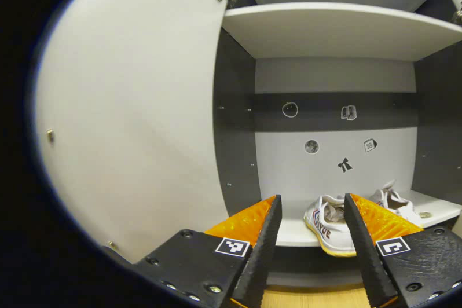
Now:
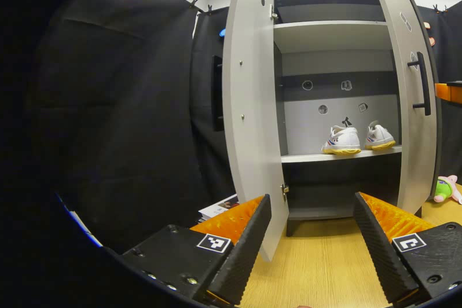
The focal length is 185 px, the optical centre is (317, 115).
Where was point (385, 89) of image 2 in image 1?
[403, 120]
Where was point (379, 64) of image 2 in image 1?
[399, 83]
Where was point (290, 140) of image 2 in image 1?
[263, 188]
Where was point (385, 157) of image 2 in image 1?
hidden
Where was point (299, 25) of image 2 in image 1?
[275, 10]
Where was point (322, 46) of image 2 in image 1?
[315, 50]
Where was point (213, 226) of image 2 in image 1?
on the gripper
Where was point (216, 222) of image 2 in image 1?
on the gripper
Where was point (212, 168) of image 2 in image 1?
hidden
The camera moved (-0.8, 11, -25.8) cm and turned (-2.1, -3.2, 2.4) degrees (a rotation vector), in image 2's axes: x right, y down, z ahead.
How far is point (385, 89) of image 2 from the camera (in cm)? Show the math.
In image 1: (403, 120)
Lens distortion: too large to triangulate
Estimated depth ≈ 75.8 cm
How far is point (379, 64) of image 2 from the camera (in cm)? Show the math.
In image 1: (399, 83)
Lens distortion: too large to triangulate
Estimated depth ≈ 75.3 cm
